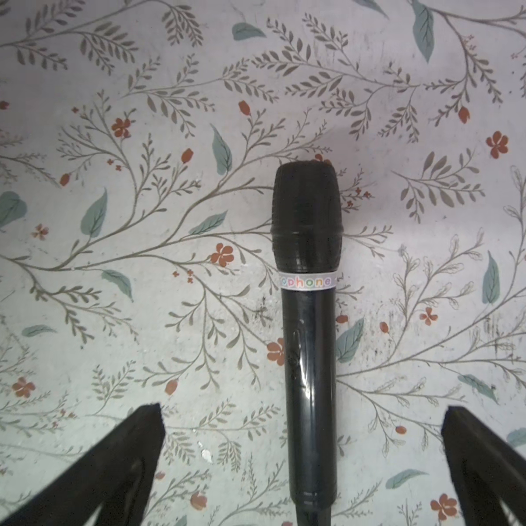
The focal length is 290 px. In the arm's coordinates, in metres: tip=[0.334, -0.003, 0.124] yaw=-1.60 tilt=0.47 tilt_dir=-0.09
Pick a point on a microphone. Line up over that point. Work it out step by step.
Microphone: pixel (307, 229)
Where the gripper would land: (299, 347)
Offset right in the picture ≈ 0.003 m
Offset up in the picture ≈ 0.066 m
Picture right, in the arm's axes = (cos(yaw), sin(yaw)) = (cos(-1.60), sin(-1.60)) = (-0.029, -1.000)
Picture up, in the arm's axes = (-sin(yaw), cos(yaw)) = (1.000, -0.029)
Move = offset right * picture right + offset up * picture up = 0.003 * (-0.029, -1.000) + 0.066 * (1.000, -0.029) = (0.066, -0.005) m
New position = tip + move = (0.334, -0.003) + (0.066, -0.005) = (0.400, -0.008) m
Length of the move = sqrt(0.066^2 + (-0.005)^2) = 0.066 m
Lined up already (within 0.02 m)? 0.066 >= 0.02, so no
